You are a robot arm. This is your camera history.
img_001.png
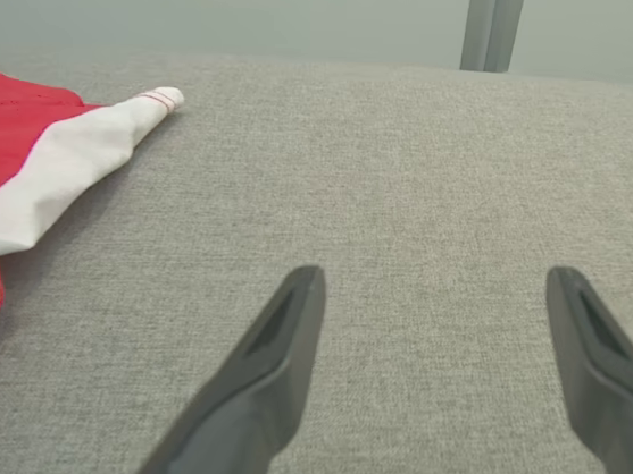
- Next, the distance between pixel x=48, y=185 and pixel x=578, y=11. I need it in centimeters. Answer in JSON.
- {"value_cm": 64.7}
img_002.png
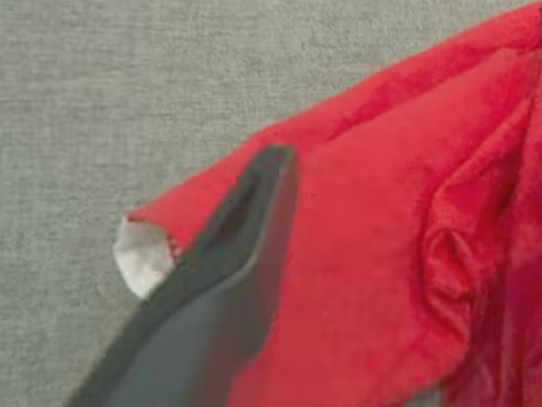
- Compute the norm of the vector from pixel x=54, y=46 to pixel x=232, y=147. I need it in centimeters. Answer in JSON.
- {"value_cm": 5.1}
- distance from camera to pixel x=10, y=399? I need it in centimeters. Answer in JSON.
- {"value_cm": 14.1}
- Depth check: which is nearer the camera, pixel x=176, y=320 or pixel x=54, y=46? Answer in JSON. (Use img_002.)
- {"value": "pixel x=176, y=320"}
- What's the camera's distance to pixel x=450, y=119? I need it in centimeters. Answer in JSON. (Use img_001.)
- {"value_cm": 30.3}
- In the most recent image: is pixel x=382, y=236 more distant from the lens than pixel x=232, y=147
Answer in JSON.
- {"value": false}
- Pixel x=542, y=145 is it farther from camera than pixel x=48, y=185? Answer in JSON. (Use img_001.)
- {"value": true}
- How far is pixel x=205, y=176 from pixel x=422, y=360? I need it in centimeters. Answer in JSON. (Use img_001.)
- {"value_cm": 13.3}
